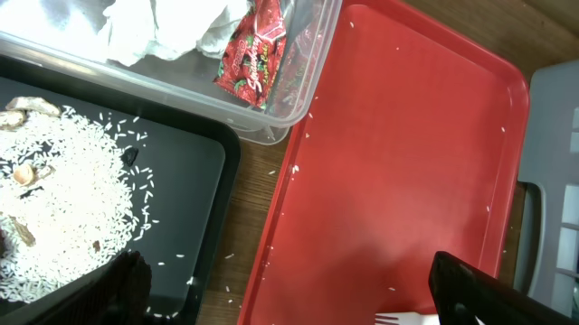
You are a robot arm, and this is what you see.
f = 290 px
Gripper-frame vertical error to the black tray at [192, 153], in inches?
1.5 in down
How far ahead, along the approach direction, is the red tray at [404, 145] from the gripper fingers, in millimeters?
242 mm
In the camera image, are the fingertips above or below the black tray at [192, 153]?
Below
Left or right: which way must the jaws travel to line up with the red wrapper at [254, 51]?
Left
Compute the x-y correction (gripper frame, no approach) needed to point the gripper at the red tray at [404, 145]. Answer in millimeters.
131 mm to the right, 58 mm down
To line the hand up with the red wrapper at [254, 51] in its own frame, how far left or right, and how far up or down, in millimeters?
33 mm to the left, 47 mm up
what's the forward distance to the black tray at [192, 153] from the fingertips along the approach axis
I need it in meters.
0.174 m
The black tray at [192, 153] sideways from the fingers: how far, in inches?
3.5 in to the left
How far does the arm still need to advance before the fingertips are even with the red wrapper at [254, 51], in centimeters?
22.1 cm
